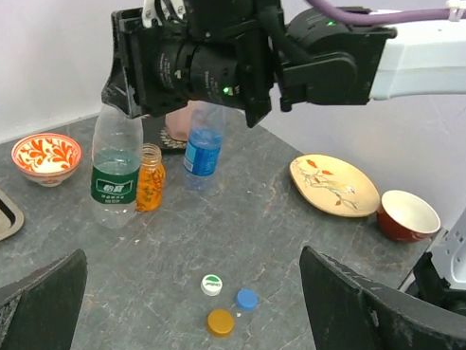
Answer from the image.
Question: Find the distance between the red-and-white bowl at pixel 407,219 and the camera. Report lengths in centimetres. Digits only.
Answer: 74.8

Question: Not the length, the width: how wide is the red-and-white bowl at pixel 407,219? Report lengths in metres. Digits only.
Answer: 0.117

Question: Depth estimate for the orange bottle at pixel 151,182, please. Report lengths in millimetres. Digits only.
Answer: 622

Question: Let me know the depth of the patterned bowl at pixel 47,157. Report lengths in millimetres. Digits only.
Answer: 688

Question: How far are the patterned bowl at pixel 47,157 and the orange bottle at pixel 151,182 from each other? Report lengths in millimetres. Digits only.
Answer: 218

